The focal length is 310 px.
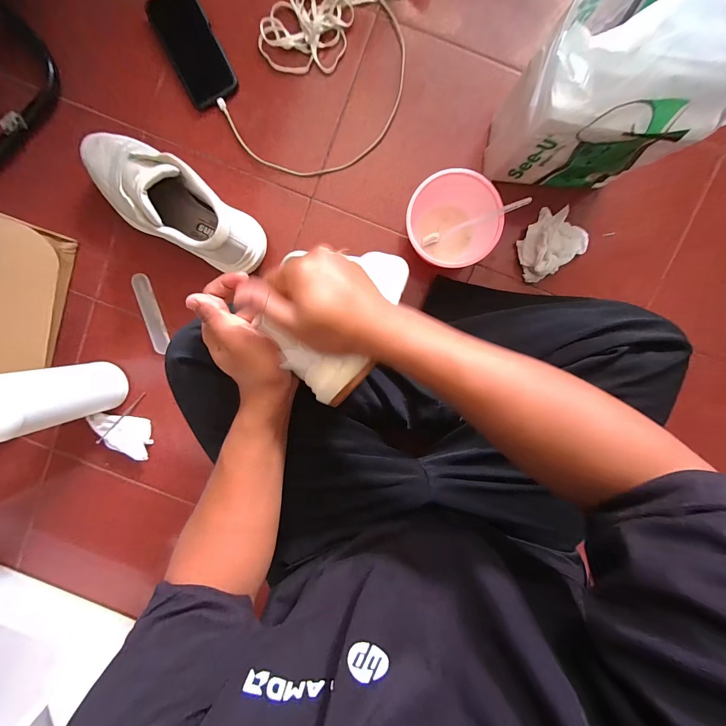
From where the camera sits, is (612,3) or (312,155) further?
(312,155)

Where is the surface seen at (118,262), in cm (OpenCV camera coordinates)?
(-42.7, -17.5, 53.9)

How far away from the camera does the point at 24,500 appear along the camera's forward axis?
61.1 centimetres

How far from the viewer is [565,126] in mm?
361

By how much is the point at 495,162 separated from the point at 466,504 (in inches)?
19.53

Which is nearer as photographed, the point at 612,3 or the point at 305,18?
the point at 612,3

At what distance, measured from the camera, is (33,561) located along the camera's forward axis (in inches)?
23.96

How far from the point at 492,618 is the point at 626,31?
1.771 feet

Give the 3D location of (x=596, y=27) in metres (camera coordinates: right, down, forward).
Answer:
(0.264, -0.379, 0.349)

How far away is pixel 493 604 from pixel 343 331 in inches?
8.86

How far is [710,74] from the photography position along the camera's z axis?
1.027ft

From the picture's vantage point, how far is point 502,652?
0.658 ft

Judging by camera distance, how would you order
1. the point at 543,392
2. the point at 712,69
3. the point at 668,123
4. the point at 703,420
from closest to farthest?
the point at 543,392
the point at 712,69
the point at 668,123
the point at 703,420

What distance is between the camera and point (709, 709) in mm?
126

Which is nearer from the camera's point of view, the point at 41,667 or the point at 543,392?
the point at 543,392

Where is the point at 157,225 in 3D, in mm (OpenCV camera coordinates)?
(-289, -193, 434)

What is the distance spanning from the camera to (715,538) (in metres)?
0.154

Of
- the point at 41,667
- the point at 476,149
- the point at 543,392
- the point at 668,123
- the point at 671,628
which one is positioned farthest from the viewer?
the point at 41,667

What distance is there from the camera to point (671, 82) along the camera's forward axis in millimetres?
323

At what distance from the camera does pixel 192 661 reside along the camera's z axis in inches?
8.51

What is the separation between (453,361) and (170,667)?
290mm

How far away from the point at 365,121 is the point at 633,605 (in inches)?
25.27

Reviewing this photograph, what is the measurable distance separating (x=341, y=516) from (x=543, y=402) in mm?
268
